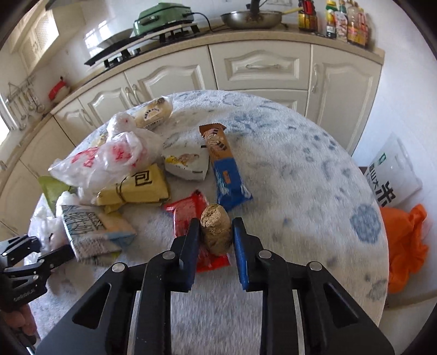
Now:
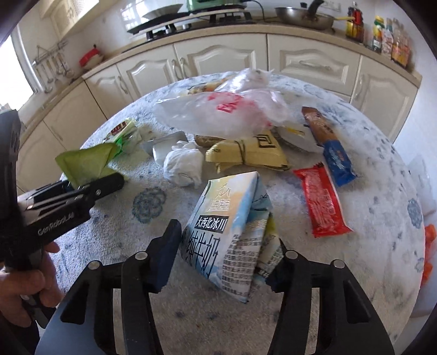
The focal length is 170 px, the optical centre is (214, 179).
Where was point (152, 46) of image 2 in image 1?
[105, 77]
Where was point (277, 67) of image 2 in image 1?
[225, 76]
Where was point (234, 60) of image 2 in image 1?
[181, 78]
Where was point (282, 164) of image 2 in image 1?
[160, 198]
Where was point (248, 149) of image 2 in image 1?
[128, 190]
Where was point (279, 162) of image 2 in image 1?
[158, 196]
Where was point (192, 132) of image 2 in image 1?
[78, 186]
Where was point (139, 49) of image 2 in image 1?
[95, 82]
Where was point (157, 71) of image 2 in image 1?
[115, 100]
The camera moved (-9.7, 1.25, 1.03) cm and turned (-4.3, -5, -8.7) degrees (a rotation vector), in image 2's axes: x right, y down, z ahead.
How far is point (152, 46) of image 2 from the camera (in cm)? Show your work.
In image 1: (105, 77)
Lens distortion: too large to triangulate
Depth by eye ≈ 55.9 cm
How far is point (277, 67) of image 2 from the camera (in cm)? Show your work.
In image 1: (225, 76)
Lens distortion: too large to triangulate
Depth by eye ≈ 53.2 cm
